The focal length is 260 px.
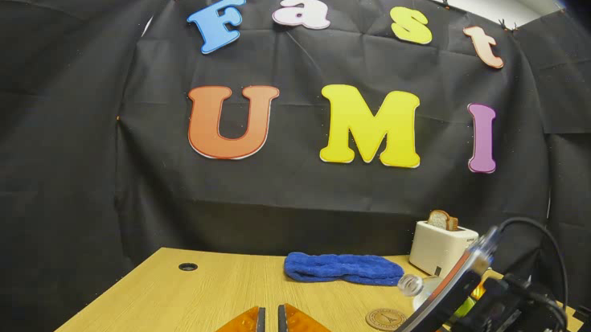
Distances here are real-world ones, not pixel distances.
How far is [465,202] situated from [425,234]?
27.1 centimetres

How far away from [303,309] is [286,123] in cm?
63.0

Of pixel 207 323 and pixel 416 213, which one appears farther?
pixel 416 213

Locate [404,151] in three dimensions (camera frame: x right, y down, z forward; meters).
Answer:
(0.367, -0.065, 0.818)

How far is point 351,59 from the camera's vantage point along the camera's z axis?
0.86 m

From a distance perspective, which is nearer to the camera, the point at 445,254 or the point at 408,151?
the point at 445,254

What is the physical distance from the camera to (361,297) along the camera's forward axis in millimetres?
516

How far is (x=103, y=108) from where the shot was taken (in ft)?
2.29

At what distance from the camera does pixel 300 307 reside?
46.0cm

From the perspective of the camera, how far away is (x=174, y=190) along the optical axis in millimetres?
779

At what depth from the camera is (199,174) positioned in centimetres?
79.7

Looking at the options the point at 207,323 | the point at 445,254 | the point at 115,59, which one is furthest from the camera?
the point at 115,59

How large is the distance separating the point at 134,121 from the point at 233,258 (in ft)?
2.12

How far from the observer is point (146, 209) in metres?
0.77

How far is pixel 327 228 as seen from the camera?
790mm

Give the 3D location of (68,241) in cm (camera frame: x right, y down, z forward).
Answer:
(-69.9, 23.5, 53.0)

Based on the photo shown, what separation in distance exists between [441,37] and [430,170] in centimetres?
69.6

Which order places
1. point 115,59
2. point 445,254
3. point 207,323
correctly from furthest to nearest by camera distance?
1. point 115,59
2. point 445,254
3. point 207,323

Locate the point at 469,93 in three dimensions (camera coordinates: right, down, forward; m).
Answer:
(0.710, -0.362, 0.834)

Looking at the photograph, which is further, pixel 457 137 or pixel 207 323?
pixel 457 137

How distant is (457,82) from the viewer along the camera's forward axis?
0.84 m

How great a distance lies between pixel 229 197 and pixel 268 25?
2.563 ft

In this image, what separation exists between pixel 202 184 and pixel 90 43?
2.446 feet
